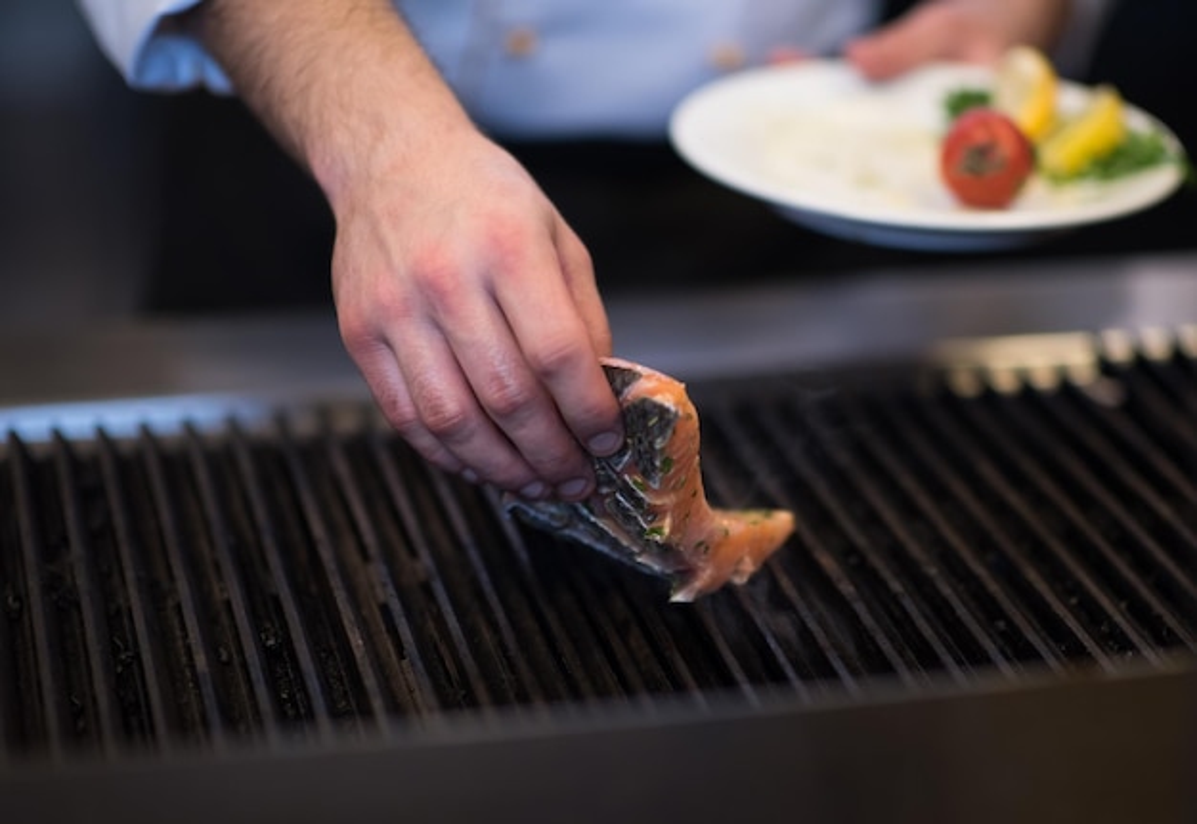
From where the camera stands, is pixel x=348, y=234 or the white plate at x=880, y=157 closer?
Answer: pixel x=348, y=234
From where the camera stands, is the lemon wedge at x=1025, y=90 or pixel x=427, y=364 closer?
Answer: pixel x=427, y=364
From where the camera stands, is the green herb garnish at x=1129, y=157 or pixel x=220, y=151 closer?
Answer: the green herb garnish at x=1129, y=157
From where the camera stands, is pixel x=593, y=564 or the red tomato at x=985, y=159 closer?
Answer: pixel x=593, y=564
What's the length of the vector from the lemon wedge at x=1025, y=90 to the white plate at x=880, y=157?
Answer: ~9 centimeters
